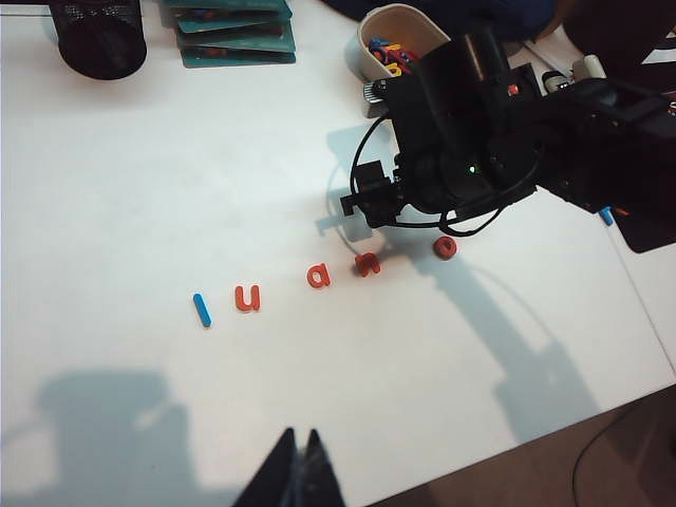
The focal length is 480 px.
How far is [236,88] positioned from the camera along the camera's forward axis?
537mm

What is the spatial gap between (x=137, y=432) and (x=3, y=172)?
0.26 m

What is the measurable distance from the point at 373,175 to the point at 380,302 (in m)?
0.13

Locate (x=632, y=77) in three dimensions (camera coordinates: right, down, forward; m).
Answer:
(0.442, -0.275, 0.746)

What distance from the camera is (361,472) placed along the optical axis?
42.5 centimetres

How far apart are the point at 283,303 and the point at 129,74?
291mm

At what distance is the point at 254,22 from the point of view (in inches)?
21.34

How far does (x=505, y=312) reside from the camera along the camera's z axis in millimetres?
529

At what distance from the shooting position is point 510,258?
558 mm

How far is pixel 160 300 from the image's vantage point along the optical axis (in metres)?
0.43

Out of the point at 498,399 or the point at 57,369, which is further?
the point at 498,399

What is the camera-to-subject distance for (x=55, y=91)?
1.559ft

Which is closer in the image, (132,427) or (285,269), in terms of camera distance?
(132,427)

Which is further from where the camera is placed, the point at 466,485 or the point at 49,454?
the point at 466,485

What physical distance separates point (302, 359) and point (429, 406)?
132 millimetres

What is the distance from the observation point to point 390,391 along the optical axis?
18.09 inches

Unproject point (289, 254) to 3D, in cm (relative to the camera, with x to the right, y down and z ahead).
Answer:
(-5.8, -0.1, 48.2)
